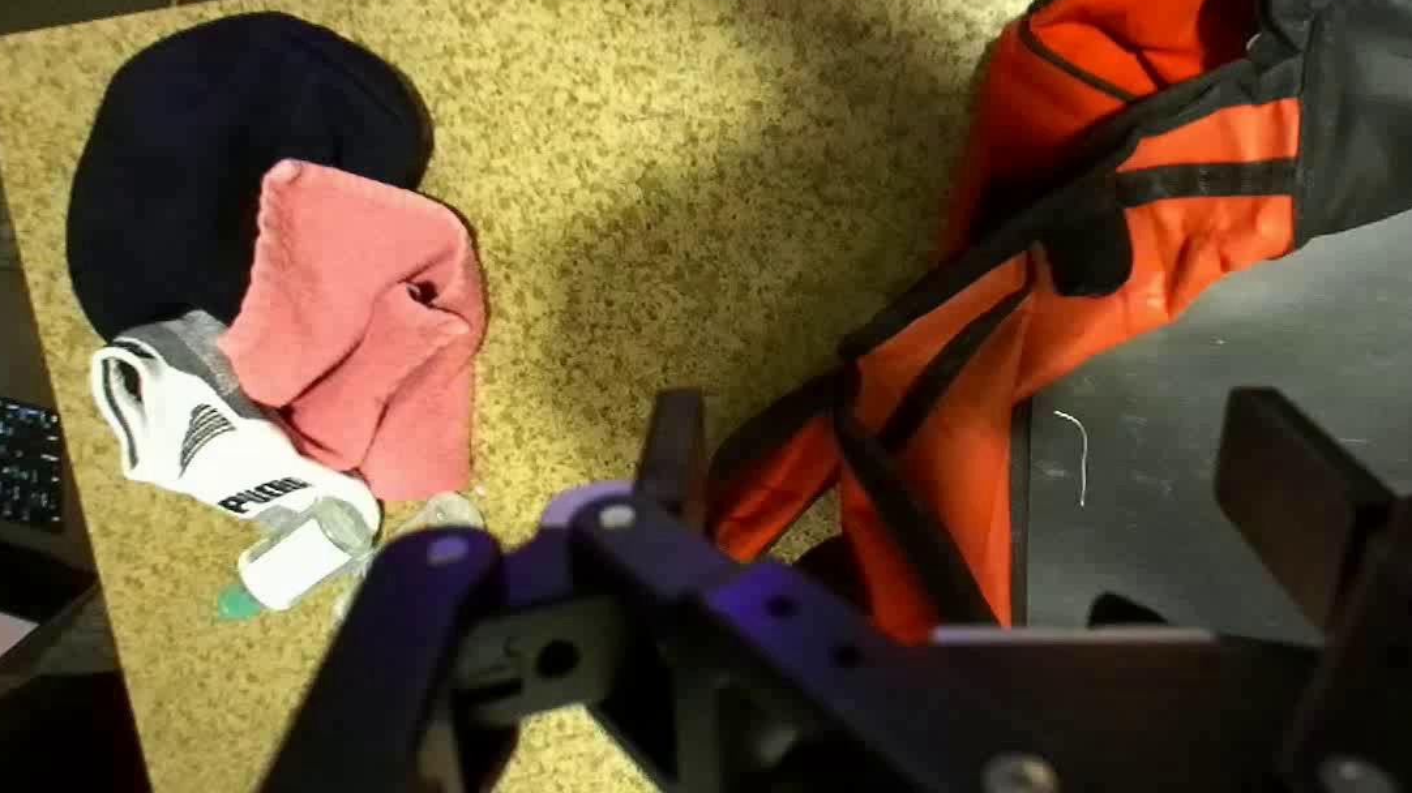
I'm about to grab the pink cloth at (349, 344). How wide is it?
~11.0 cm
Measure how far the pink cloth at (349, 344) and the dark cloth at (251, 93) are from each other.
~12.4 cm
